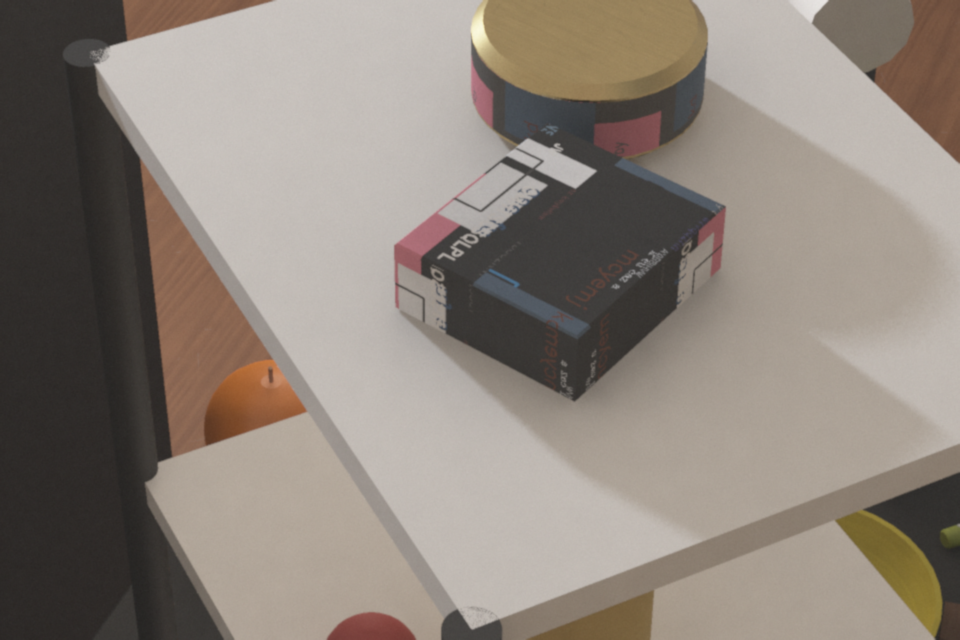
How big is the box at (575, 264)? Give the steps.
Physical span ~ 8.1 cm
Edges: (451, 199), (669, 314)
Span in pixels = sqrt((669 - 451)**2 + (314 - 199)**2) = 246 px
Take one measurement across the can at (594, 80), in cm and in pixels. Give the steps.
Physical span ~ 8.3 cm
Edges: (471, 80), (704, 80)
Span in pixels = 704 - 471 = 233 px
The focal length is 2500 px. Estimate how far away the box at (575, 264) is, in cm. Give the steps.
Distance = focal length * physical span / span in pixels = 2500 * 8.1 / 246 = 82.3 cm
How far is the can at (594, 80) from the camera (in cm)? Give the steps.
Distance = focal length * physical span / span in pixels = 2500 * 8.3 / 233 = 89.1 cm
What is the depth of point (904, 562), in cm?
132.6
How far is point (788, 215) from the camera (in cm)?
86.8
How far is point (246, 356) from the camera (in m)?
2.443
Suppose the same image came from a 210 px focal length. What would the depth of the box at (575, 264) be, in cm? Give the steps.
Distance = focal length * physical span / span in pixels = 210 * 8.1 / 246 = 6.9 cm
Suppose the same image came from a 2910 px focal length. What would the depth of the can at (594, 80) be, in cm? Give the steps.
Distance = focal length * physical span / span in pixels = 2910 * 8.3 / 233 = 103.7 cm
